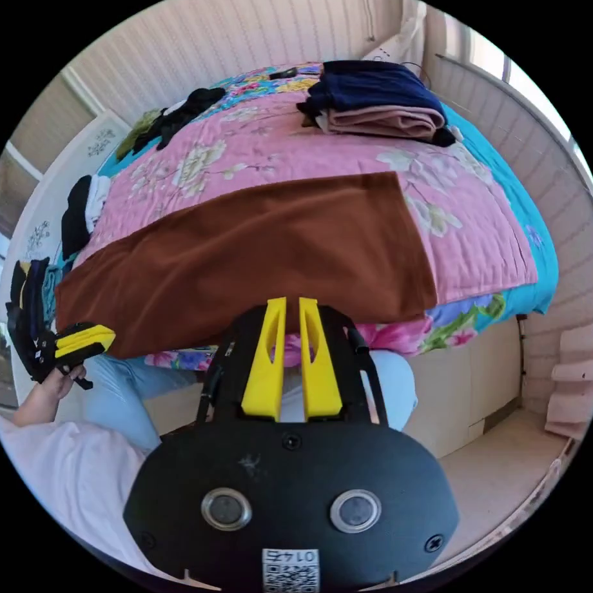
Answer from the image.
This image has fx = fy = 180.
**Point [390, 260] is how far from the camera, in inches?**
10.0 inches.

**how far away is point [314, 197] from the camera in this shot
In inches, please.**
11.5 inches.

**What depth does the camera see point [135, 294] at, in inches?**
12.7 inches.

